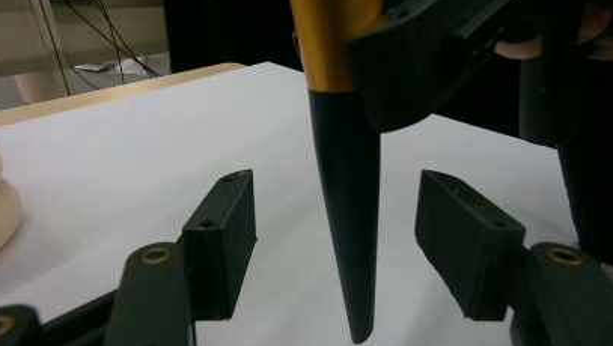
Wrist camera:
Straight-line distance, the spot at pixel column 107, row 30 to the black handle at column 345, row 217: 166 centimeters.
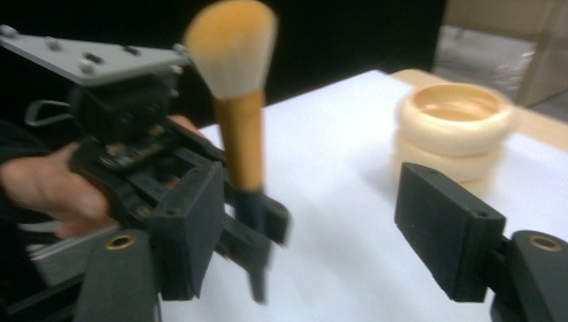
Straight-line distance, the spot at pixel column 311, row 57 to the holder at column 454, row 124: 74 centimeters.
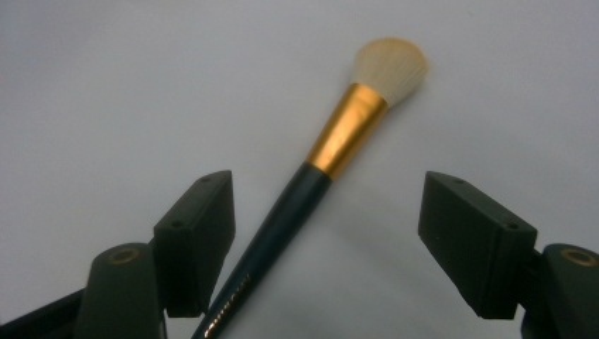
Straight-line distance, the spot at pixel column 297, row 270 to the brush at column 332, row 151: 6 centimeters.
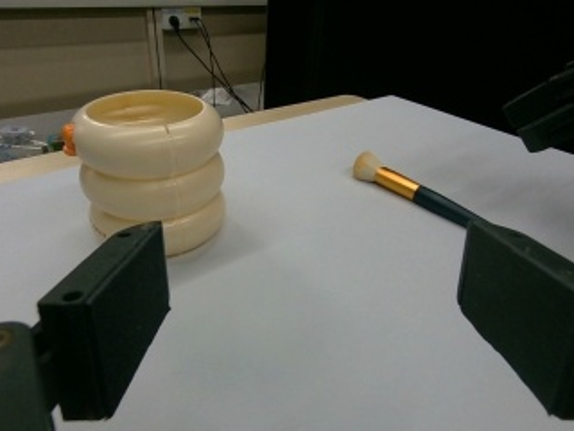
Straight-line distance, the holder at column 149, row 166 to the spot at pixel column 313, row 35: 127 centimeters.
